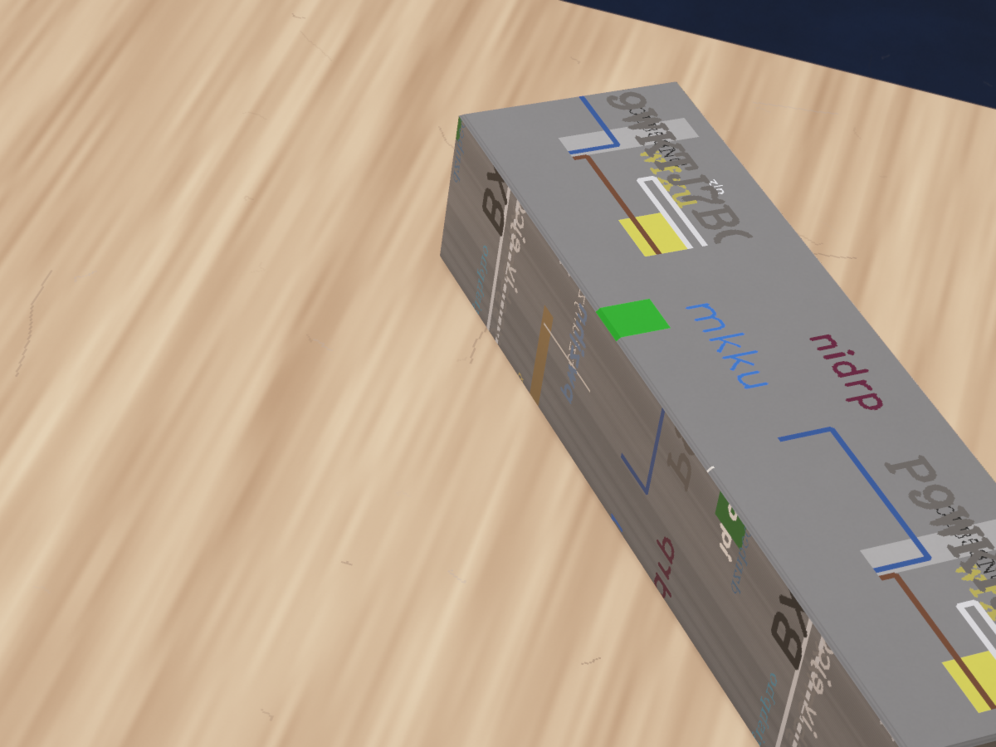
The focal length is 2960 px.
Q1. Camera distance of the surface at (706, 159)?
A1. 582 mm

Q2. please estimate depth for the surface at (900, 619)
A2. 488 mm

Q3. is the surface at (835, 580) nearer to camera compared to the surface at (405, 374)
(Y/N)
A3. Y

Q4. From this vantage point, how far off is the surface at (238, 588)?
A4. 527 mm

